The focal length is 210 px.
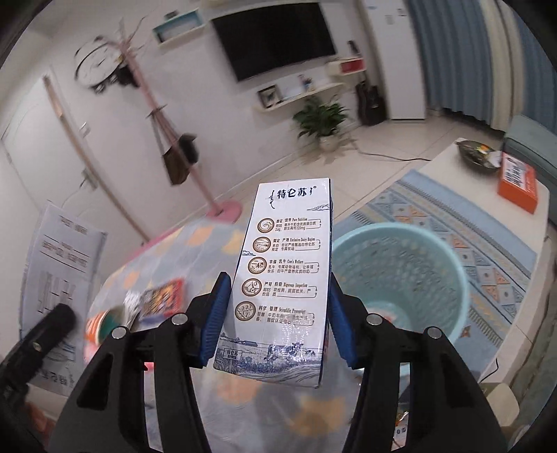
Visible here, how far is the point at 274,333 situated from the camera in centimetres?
9.1

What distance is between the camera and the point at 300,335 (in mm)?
88

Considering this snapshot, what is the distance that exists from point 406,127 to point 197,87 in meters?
2.084

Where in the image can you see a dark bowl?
(473, 155)

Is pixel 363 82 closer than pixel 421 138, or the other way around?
pixel 421 138

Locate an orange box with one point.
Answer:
(518, 185)

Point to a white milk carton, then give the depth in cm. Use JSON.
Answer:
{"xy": [289, 258], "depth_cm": 11.2}

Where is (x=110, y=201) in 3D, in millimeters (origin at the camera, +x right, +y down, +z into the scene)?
(-1381, -204, 1361)

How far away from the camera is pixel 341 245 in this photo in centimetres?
36.9

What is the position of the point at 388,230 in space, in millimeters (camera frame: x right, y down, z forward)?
(202, 7, 359)

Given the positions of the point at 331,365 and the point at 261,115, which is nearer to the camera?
the point at 331,365

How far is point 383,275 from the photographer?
0.432 m

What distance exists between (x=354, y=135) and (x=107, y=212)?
8.163ft

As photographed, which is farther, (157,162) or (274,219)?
(157,162)

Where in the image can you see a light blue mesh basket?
(449, 279)

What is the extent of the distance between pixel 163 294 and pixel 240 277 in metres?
0.246

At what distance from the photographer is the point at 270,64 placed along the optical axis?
54.39 inches

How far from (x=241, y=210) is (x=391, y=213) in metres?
1.227

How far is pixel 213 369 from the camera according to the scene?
0.664ft

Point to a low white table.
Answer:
(463,188)

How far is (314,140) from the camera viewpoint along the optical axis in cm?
200.2

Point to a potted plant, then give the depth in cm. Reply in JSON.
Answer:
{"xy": [322, 118], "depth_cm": 164.2}

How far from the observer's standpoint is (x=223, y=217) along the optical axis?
1677mm
